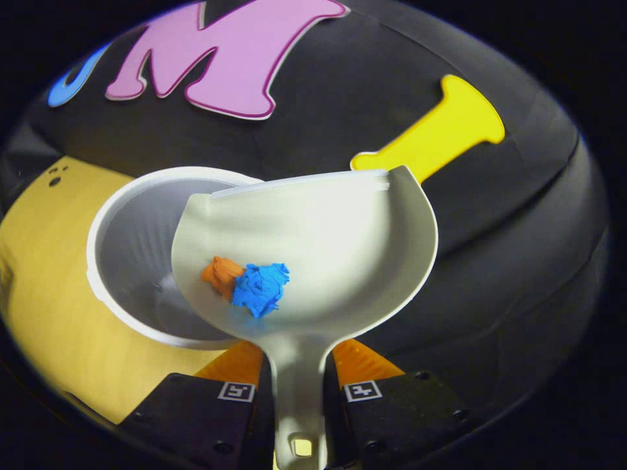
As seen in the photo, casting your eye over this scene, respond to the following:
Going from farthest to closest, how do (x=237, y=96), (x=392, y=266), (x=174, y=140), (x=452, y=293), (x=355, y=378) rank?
(x=452, y=293), (x=174, y=140), (x=237, y=96), (x=392, y=266), (x=355, y=378)

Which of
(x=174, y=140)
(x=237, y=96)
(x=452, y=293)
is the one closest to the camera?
(x=237, y=96)

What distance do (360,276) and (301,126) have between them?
0.786 ft

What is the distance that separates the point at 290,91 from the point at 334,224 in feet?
0.697

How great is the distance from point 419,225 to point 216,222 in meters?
0.164

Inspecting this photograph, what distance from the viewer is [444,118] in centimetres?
20.6

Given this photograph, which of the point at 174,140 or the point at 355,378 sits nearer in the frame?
the point at 355,378

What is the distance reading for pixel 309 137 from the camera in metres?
0.272

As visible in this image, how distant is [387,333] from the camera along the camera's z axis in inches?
21.52

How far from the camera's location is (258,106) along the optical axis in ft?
0.754

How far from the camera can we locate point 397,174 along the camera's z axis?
16.0cm

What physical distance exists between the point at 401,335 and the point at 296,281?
56.2cm

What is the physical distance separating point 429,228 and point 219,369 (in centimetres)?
15.5

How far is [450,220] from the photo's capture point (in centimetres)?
37.8

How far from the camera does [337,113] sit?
0.233 metres

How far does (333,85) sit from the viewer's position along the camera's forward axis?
19.5 centimetres

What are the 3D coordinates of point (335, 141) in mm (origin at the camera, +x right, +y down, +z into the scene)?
(34, -154, 274)

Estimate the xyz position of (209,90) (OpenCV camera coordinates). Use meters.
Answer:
(-0.136, -0.231, 0.195)

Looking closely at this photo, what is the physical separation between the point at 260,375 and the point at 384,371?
0.191ft

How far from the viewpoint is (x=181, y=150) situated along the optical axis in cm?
29.0

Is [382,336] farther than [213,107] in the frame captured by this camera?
Yes

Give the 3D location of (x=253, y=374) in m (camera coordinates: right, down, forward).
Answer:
(-0.027, 0.074, 0.074)

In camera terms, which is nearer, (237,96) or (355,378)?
(355,378)
